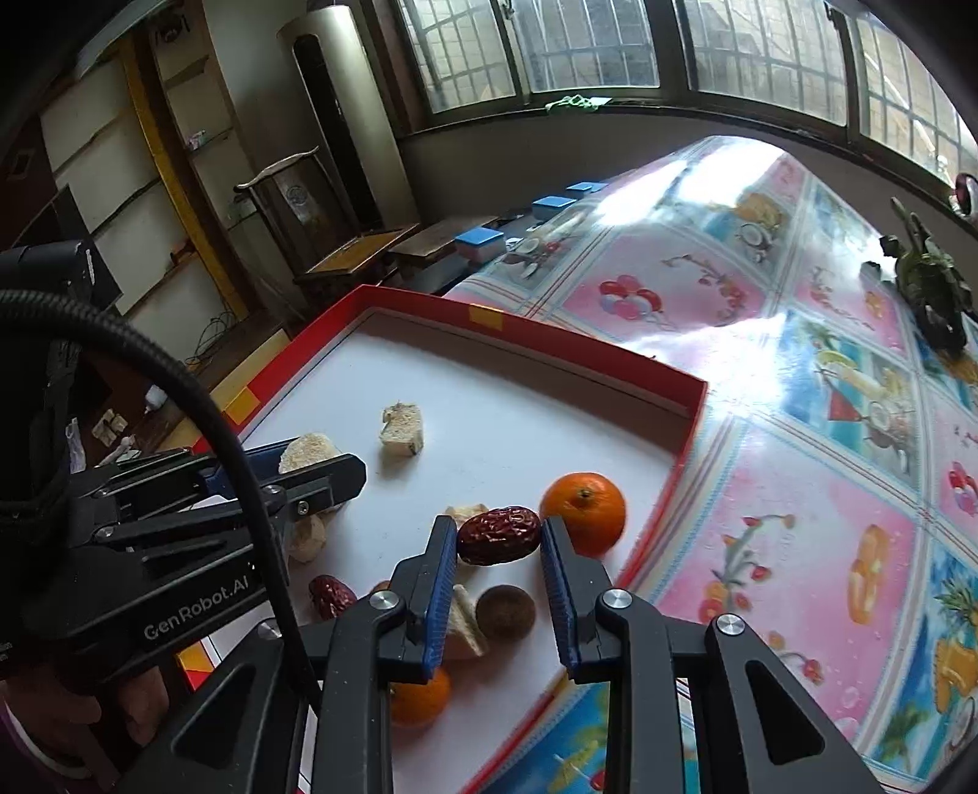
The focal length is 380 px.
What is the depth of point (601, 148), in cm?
100.8
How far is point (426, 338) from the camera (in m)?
0.257
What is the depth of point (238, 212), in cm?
122.1
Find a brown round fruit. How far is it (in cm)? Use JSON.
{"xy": [504, 610], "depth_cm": 12.1}
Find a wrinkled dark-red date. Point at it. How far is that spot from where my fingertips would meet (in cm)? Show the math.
Where the fingertips would meet: pixel (495, 537), depth ≈ 12.9 cm
Wrinkled dark-red date: pixel (497, 535), depth ≈ 12.0 cm
Ahead = object depth - fingertip depth = 12.0 - 12.9 = -0.9 cm
Right of the fingertips ≈ 0.1 cm
Down from the fingertips ≈ -0.3 cm
Distance = √(ahead² + right² + down²) = √((-0.9)² + 0.1² + (-0.3)²) = 1.0 cm
